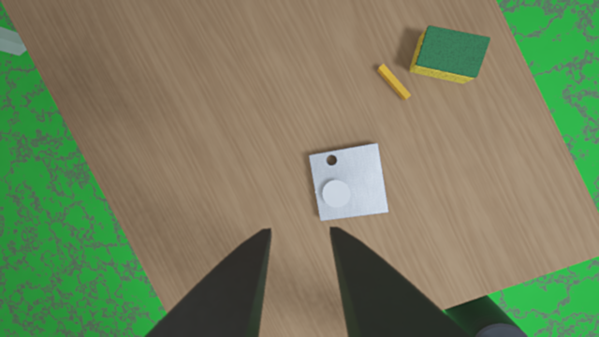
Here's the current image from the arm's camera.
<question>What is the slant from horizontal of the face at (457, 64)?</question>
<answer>0°.</answer>
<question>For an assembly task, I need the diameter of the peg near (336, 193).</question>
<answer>4.6 cm.</answer>
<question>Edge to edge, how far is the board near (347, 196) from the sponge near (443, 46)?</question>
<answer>12.5 cm.</answer>
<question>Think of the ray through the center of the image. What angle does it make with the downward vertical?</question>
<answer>11°.</answer>
